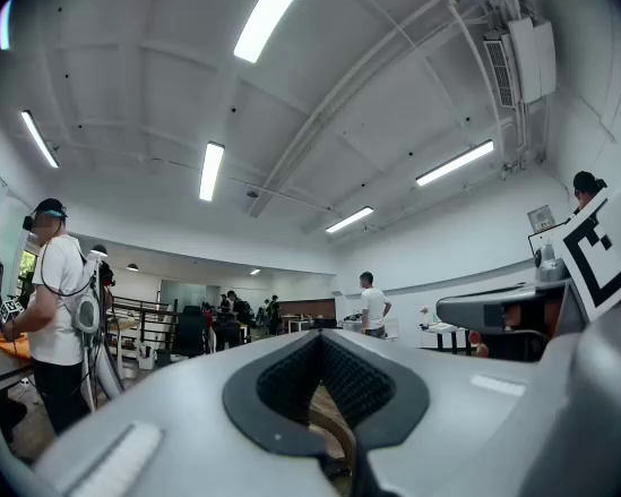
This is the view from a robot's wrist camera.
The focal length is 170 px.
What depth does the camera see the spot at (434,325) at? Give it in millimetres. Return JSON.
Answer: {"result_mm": 1974}
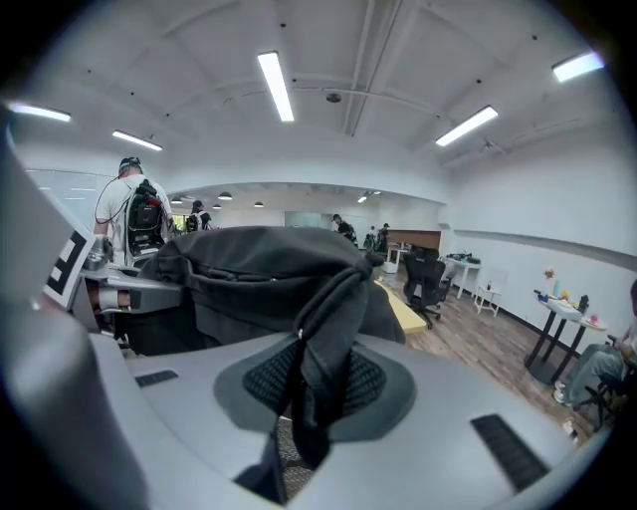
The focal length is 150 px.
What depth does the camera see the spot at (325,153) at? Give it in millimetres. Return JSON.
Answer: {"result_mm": 3031}
